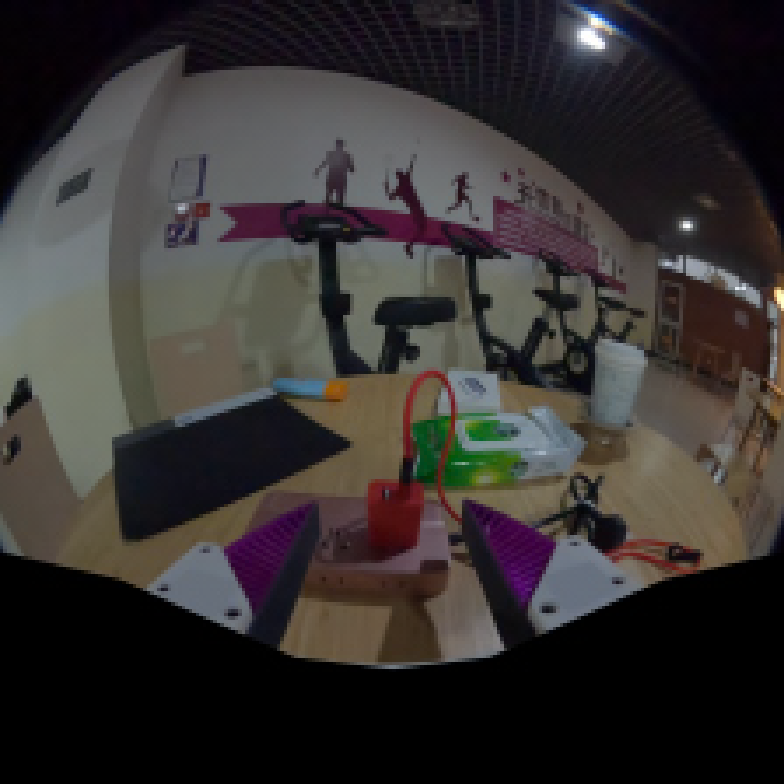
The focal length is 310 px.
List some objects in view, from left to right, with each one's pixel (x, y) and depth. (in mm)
- black folder: [169, 474], 288 mm
- wooden chair: [201, 369], 1030 mm
- red charger: [393, 509], 190 mm
- exercise bike: [397, 316], 935 mm
- white box: [474, 393], 511 mm
- green wet wipes pack: [491, 449], 326 mm
- exercise bike: [502, 358], 1938 mm
- exercise bike: [575, 369], 2717 mm
- black cable: [589, 495], 269 mm
- exercise bike: [600, 285], 3276 mm
- white plastic cup: [617, 365], 341 mm

